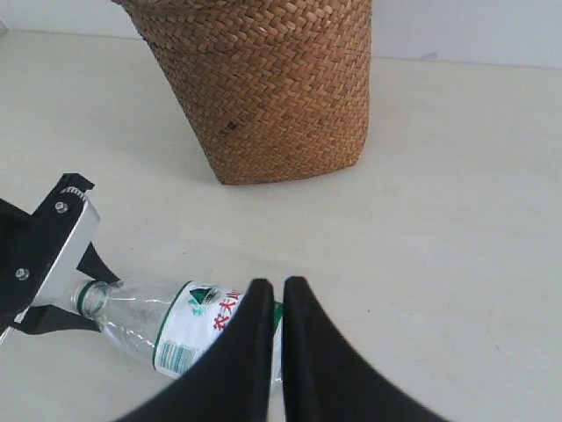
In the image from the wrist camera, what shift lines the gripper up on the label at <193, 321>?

The move is 0.063 metres left and 0.138 metres down.

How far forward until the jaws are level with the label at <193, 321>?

Roughly 0.179 metres.

